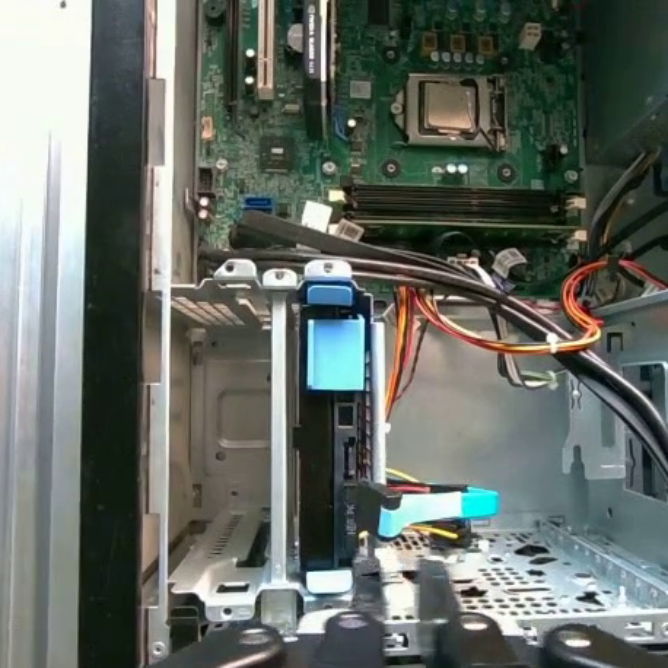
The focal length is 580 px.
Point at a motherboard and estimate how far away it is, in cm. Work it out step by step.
Position in the image: (420, 117)
Edge pixels: (199, 147), (579, 147)
Size in the image = 579 - 199 = 380 px
Actual size ≈ 24.3 cm
Distance from the camera = focal length · actual size / size in the image = 580 · 24.3 / 380 = 37.1 cm
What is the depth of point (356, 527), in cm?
21.3
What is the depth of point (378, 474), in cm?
22.3
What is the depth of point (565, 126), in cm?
37.6
